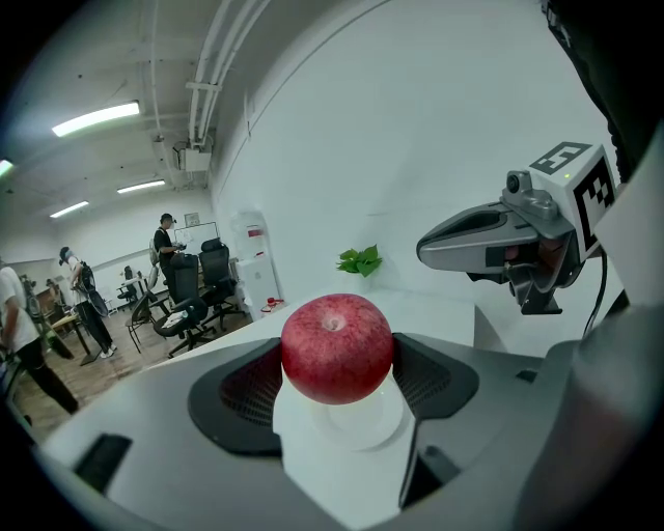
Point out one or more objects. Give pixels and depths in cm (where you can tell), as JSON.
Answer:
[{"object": "plate", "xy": [363, 421]}, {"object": "apple", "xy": [337, 348], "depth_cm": 6.5}]

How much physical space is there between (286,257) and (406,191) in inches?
38.58

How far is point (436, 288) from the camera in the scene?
0.500 metres

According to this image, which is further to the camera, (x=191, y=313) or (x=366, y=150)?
(x=191, y=313)

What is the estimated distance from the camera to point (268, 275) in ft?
4.613

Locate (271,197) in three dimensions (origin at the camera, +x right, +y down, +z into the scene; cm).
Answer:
(-50.5, -53.0, 116.3)

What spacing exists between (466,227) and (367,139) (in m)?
0.606

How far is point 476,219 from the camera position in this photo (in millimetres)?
121

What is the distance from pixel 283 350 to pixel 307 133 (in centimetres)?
101.7

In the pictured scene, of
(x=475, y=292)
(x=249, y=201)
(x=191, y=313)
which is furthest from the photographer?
(x=249, y=201)

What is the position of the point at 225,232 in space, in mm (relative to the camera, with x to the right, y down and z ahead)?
(-2256, -629, 2862)

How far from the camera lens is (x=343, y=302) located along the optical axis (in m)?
0.092

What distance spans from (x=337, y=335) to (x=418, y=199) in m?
0.549

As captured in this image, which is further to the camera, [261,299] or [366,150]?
[261,299]

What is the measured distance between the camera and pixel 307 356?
0.208 feet

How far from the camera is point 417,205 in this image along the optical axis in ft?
1.569

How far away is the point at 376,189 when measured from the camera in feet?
1.858

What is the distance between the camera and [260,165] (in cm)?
118.4
